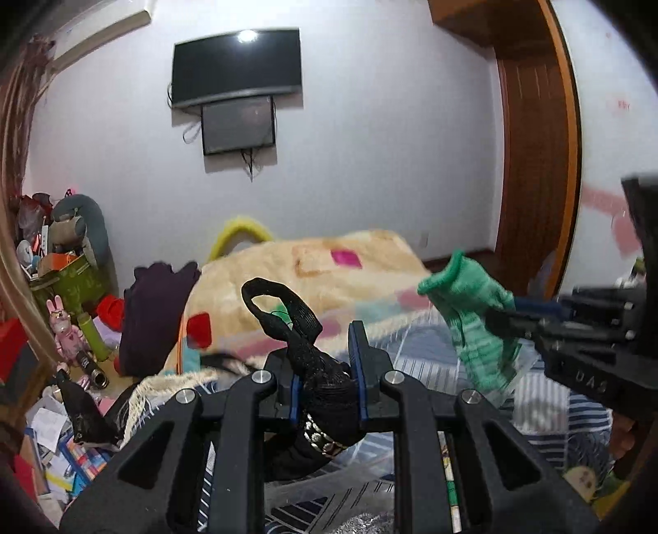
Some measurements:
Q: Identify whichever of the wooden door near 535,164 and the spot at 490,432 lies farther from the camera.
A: That's the wooden door near 535,164.
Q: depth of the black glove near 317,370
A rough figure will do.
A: Maybe 9 centimetres.
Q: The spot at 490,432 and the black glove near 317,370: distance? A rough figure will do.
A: roughly 7 centimetres
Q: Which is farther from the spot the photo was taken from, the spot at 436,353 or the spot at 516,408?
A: The spot at 436,353, it's more distant.
